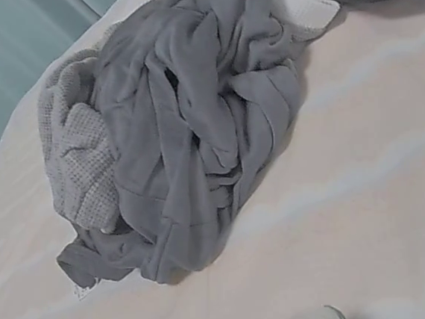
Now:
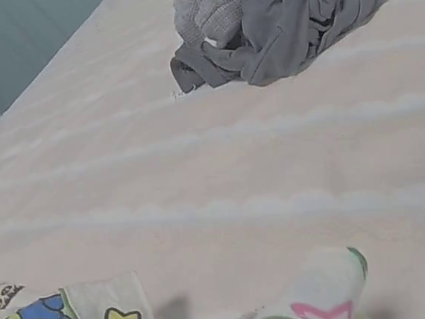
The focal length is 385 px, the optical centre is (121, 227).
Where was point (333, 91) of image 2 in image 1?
[266, 300]
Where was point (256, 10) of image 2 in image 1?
[131, 192]
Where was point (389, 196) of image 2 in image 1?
out of view
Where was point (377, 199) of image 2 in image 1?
out of view
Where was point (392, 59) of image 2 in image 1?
[339, 223]
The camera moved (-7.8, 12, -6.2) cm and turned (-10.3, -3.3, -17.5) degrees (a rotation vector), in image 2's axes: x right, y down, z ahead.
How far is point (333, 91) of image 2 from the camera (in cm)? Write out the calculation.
In image 1: (266, 300)
Lens distortion: too large to triangulate
Depth ≈ 24.2 cm
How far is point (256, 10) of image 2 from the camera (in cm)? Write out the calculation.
In image 1: (131, 192)
Lens distortion: too large to triangulate
Depth ≈ 27.7 cm
